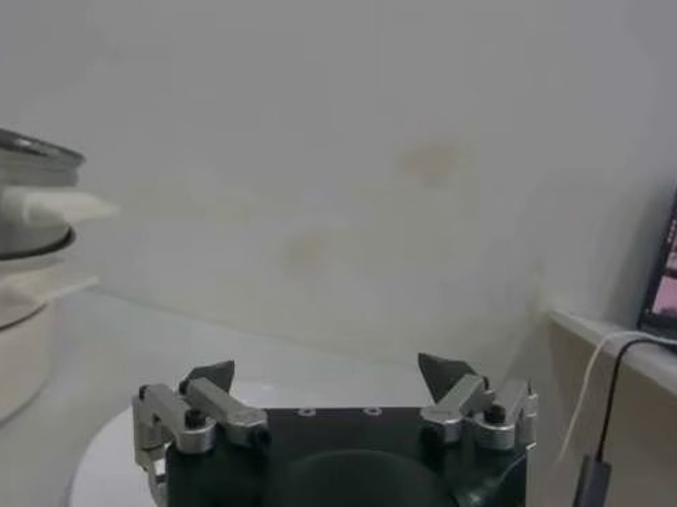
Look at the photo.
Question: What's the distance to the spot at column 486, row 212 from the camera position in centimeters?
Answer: 71.9 cm

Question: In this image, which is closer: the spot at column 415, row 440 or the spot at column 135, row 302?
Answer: the spot at column 415, row 440

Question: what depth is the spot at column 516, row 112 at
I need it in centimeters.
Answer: 69.8 cm

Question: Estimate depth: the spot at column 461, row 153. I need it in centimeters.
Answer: 70.0 cm

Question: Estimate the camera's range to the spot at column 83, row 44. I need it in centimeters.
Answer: 63.1 cm

